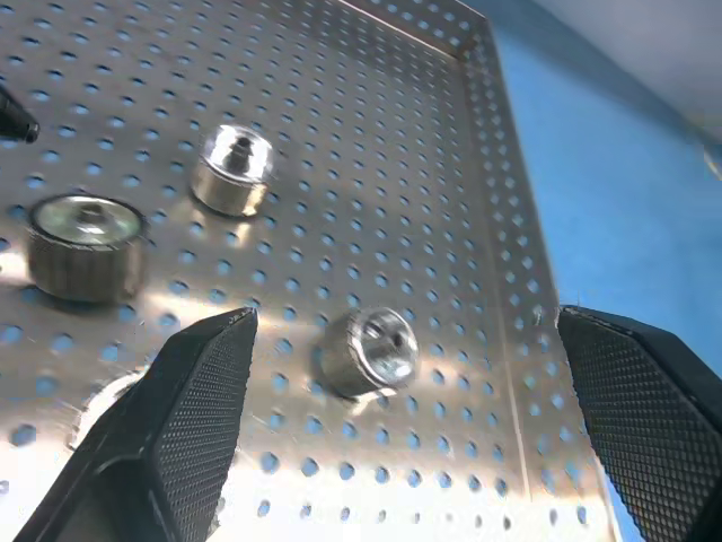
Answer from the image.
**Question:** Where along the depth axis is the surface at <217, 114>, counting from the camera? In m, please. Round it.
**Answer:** around 0.26 meters

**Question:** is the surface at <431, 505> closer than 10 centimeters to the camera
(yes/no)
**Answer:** no

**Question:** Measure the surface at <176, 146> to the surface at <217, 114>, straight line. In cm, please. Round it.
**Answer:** around 4 centimeters

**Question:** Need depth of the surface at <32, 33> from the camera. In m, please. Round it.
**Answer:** around 0.22 meters

